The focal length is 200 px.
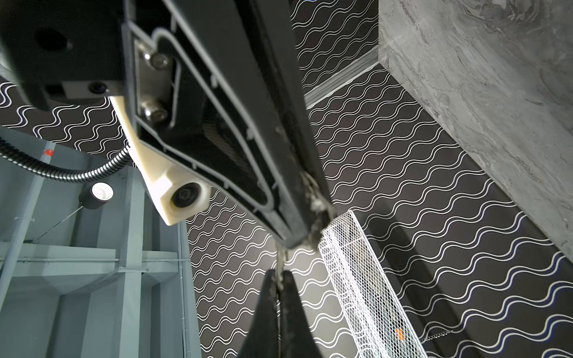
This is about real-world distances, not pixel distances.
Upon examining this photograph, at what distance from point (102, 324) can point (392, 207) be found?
226.9 centimetres

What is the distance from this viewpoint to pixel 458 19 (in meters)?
0.34

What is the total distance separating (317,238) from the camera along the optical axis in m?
0.06

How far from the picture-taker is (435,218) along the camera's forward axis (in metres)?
0.51

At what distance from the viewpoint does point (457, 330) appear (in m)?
0.43

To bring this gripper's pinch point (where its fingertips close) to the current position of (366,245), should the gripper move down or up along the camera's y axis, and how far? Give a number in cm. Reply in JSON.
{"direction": "down", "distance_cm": 10.5}

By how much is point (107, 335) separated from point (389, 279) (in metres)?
2.11

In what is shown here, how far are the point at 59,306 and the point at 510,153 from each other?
2683mm

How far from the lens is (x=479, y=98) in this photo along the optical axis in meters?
0.38

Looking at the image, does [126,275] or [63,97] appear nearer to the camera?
[63,97]

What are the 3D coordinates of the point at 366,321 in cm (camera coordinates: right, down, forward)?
(19.1, 32.7, 45.3)

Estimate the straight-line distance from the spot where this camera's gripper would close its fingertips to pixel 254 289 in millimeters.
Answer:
632

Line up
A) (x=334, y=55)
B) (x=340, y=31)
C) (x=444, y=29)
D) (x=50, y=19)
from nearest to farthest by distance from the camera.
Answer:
(x=50, y=19) < (x=444, y=29) < (x=340, y=31) < (x=334, y=55)

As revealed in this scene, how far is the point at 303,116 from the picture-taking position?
0.209 feet

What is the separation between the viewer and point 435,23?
390 mm

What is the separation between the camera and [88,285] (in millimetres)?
1713

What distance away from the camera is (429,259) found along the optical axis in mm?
489

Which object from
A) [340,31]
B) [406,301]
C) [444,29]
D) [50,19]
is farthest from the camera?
[340,31]

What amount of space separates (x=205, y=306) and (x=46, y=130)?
2.181 feet

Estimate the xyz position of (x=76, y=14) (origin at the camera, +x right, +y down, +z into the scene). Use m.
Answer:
(-0.066, -0.046, 0.064)

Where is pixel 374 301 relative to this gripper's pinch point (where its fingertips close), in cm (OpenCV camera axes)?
(18.3, 19.3, 29.7)

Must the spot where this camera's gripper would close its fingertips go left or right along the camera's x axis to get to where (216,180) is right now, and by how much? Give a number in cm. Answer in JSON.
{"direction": "left", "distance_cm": 2.4}

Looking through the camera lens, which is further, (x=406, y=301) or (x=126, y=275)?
(x=126, y=275)

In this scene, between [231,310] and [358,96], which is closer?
[231,310]

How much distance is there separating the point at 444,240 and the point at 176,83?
63.3 centimetres

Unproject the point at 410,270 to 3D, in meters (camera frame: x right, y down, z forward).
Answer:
(0.321, 0.240, 0.499)
